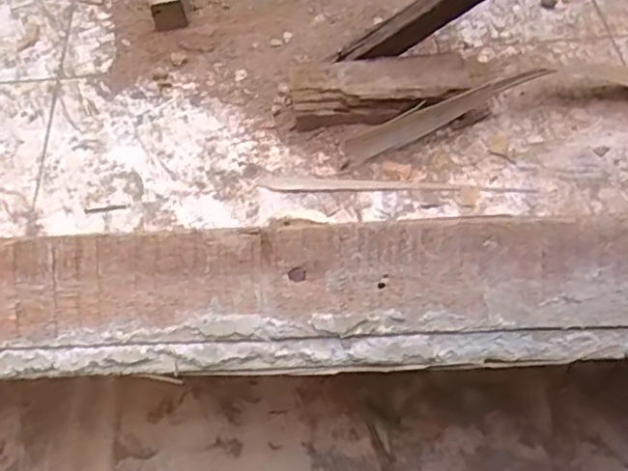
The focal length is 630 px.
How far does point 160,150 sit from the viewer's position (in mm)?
821

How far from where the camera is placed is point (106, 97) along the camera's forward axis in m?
0.871

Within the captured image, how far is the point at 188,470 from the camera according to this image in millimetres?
612

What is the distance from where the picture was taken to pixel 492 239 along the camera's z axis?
29.3cm

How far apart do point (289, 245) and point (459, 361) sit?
0.097 meters

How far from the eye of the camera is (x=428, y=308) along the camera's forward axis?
296mm

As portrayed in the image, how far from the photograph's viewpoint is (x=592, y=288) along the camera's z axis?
29.4cm

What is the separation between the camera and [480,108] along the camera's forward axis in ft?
2.685

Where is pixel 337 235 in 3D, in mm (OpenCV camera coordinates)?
(11, 0, 295)

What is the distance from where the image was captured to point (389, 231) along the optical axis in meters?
0.294

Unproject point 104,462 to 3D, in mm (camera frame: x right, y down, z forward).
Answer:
(-205, 223, 621)

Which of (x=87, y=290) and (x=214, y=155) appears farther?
(x=214, y=155)

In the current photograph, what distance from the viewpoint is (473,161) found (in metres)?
0.796

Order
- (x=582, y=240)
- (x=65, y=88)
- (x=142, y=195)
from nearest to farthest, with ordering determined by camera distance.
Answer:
(x=582, y=240)
(x=142, y=195)
(x=65, y=88)

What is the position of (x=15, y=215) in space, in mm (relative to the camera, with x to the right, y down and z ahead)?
(-363, -24, 772)

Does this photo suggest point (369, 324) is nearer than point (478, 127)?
Yes

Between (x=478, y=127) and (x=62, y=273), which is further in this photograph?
(x=478, y=127)

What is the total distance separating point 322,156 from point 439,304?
529 millimetres

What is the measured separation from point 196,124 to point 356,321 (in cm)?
60.7

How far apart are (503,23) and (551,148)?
0.237 m

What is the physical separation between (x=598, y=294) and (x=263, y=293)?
0.511 feet

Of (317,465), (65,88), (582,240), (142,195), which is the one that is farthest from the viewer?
(65,88)

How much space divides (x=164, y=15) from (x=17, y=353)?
0.717m
